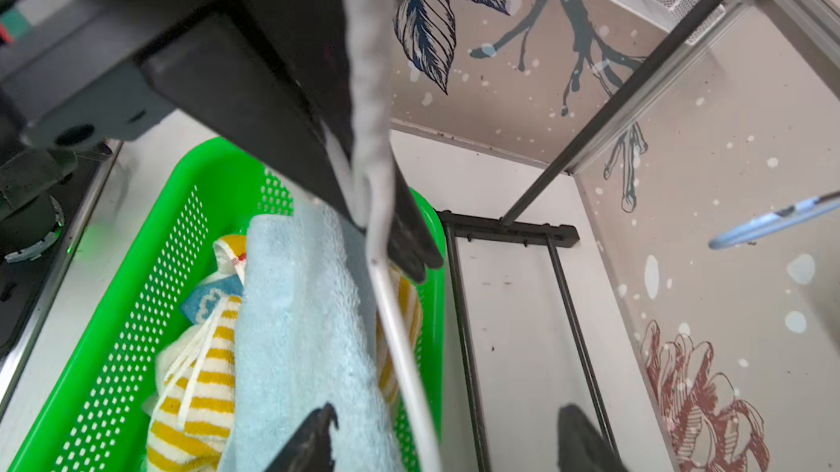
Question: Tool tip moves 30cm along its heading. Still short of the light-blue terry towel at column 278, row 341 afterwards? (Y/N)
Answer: N

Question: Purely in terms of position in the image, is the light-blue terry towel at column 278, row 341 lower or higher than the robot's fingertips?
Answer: higher

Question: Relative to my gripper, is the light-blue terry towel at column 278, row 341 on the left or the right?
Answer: left

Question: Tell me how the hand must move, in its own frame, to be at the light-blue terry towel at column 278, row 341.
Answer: left by 11.7cm, down by 12.0cm and forward by 14.4cm

